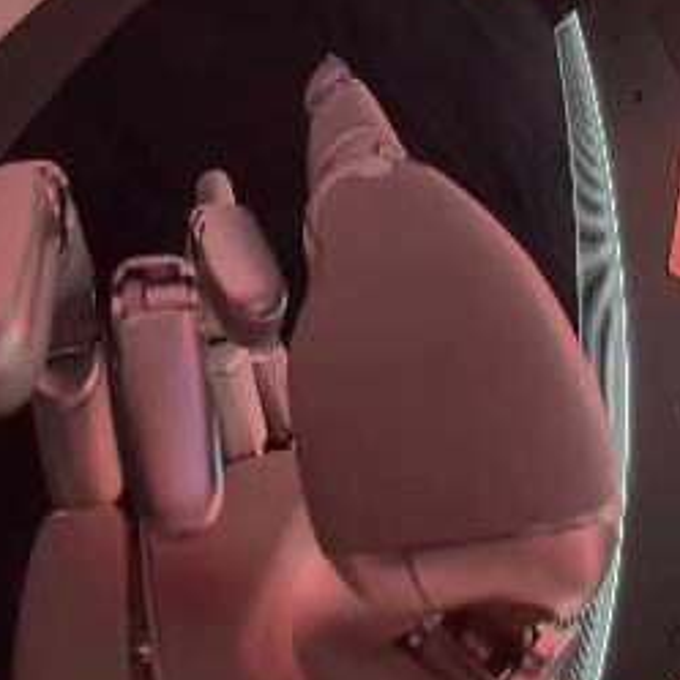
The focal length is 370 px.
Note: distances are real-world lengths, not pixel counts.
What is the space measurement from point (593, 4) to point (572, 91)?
0.687m

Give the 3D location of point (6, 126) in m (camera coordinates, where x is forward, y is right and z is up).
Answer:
(0.182, -0.245, 0.109)

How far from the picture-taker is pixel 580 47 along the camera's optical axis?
171.1 cm

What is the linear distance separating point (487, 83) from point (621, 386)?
106.3cm

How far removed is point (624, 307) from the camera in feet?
3.895

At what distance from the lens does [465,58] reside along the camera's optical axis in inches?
47.76

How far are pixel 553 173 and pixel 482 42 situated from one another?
1.860 feet

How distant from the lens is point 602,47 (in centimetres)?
155.2

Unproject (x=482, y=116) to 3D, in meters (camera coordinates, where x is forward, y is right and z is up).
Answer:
(1.189, 0.534, 0.635)

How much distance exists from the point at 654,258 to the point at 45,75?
169.7cm

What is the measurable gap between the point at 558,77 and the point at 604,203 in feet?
2.919

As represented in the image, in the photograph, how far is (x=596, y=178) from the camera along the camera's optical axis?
4.661ft

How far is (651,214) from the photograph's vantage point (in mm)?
1151

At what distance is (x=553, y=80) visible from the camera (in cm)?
169.4

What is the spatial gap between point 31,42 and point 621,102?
2.167 meters

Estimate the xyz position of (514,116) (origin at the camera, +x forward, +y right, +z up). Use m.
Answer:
(1.330, 0.753, 0.719)

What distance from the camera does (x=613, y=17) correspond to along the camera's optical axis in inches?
59.03

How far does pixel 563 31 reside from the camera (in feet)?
6.200
